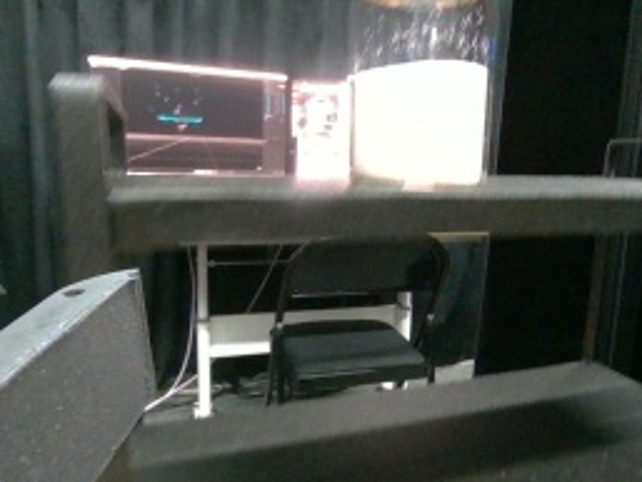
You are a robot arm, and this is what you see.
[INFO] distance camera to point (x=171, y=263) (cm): 223.6
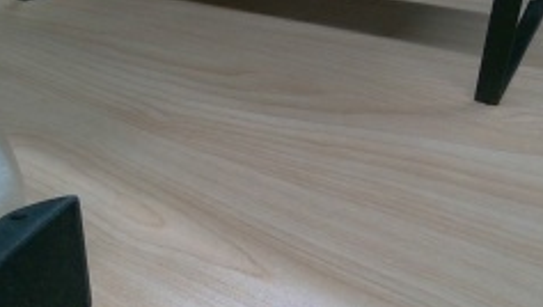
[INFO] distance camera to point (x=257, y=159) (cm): 28.7
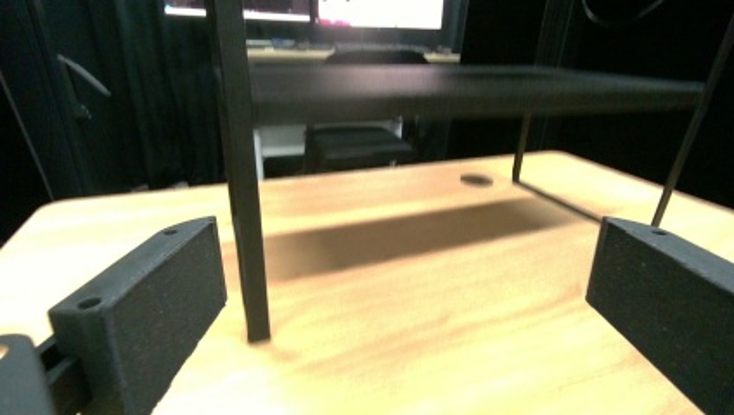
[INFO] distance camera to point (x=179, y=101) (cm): 204.3
